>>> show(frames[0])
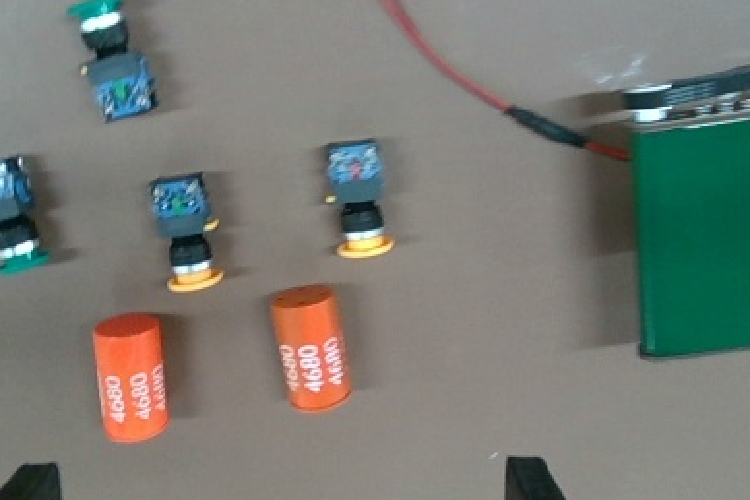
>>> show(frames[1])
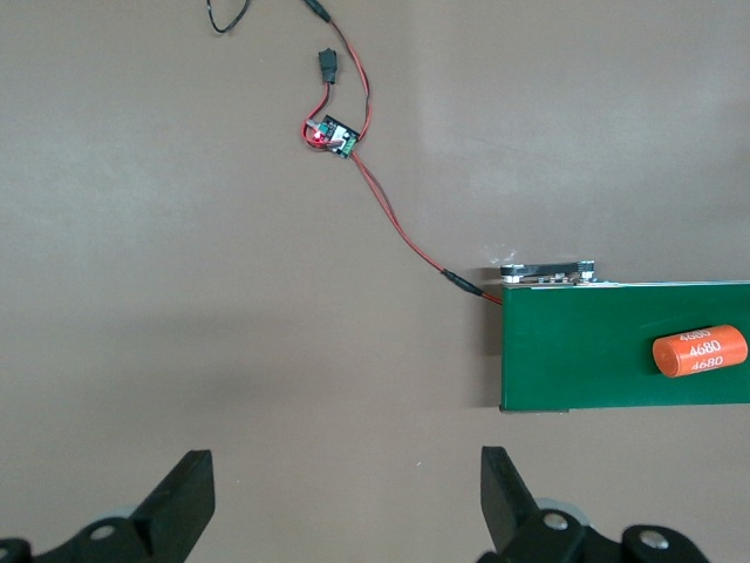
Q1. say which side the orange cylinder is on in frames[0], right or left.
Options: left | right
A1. left

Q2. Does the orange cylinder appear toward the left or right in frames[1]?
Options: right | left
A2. right

